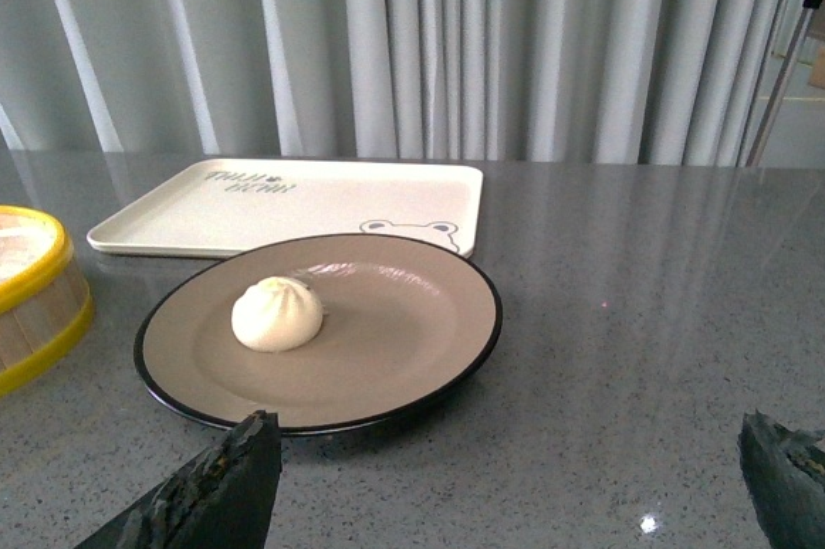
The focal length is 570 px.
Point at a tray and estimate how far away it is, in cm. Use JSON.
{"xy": [226, 206], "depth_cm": 63.2}
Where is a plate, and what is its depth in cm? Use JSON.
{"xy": [412, 324], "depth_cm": 39.1}
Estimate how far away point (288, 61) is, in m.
0.728
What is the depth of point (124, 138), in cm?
80.5
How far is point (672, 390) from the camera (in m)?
0.363
